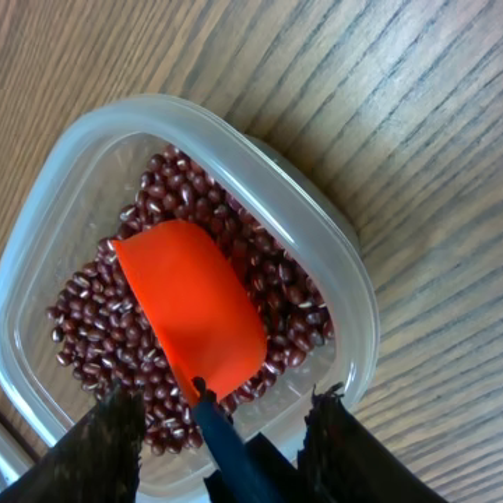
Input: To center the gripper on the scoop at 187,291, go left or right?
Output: left
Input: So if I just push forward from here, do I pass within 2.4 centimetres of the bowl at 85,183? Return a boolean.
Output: false
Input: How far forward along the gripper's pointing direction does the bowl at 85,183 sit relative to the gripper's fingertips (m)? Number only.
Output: 0.072
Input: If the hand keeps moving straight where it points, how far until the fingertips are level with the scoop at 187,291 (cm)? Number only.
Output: 5.6
